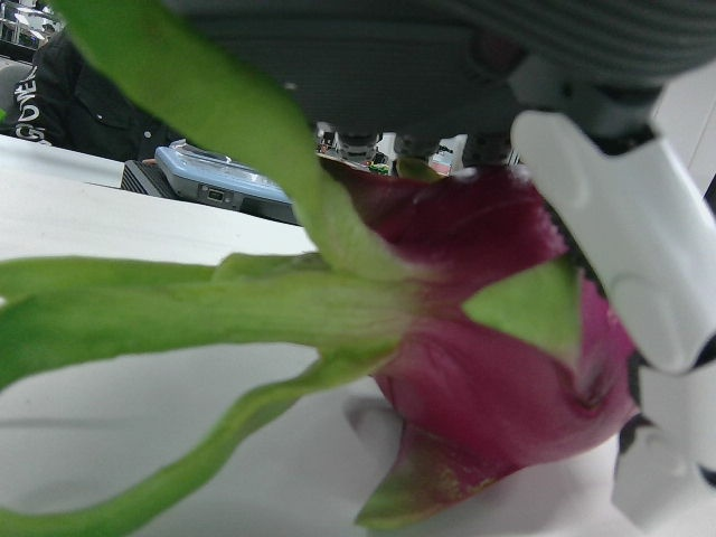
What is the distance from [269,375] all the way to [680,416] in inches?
5.74

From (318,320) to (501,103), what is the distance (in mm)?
53

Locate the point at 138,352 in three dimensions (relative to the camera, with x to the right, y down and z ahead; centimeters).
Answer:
(-3.9, 1.5, 9.2)

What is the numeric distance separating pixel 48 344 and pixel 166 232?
0.27 metres

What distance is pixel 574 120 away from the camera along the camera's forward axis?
0.244 ft

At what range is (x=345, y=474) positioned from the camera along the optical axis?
15.3 centimetres

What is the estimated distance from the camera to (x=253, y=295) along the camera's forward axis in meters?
0.10

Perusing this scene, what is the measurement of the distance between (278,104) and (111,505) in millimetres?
97

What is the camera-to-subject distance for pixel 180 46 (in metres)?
0.07

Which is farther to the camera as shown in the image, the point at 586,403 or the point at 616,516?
the point at 616,516

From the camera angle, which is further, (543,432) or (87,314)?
(543,432)

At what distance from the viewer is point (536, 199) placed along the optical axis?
0.11 metres

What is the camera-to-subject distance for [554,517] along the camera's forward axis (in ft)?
0.53

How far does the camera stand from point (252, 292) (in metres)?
0.10

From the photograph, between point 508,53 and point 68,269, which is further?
point 68,269

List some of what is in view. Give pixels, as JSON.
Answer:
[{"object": "fruit", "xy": [491, 336]}]

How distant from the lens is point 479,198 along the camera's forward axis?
12.1 centimetres

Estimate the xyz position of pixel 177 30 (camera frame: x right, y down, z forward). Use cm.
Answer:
(-2.5, -3.2, 7.0)
